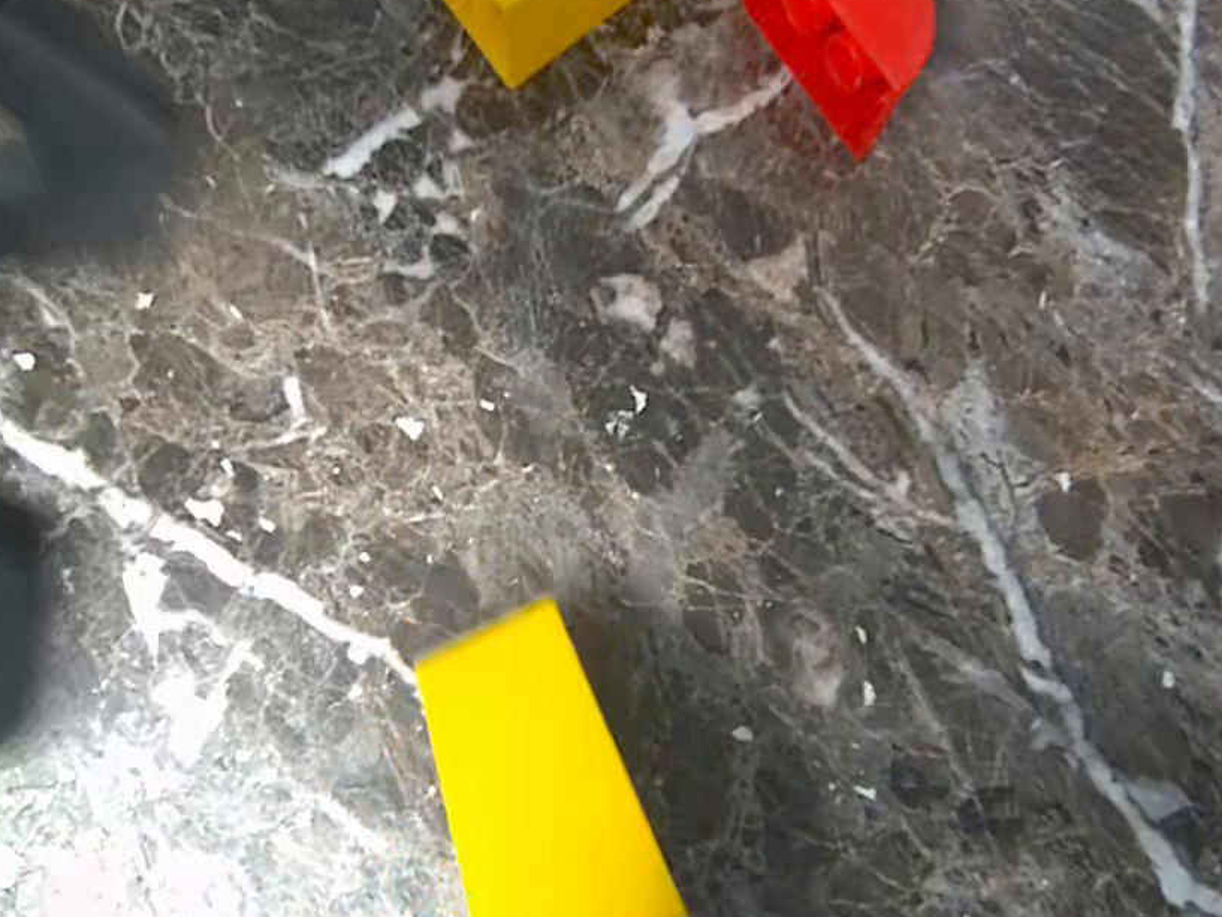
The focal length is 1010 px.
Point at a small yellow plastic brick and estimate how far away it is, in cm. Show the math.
Location: (569, 883)
Endpoints: (454, 840), (624, 768)
Apparent span = sqrt((624 - 454)^2 + (840 - 768)^2) = 185 px
Real span: about 3.0 cm
Depth = focal length * real span / apparent span = 1010 * 3.0 / 185 = 16.4 cm
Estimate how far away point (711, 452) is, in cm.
23.4
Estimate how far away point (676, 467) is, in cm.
23.4
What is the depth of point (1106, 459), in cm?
23.2
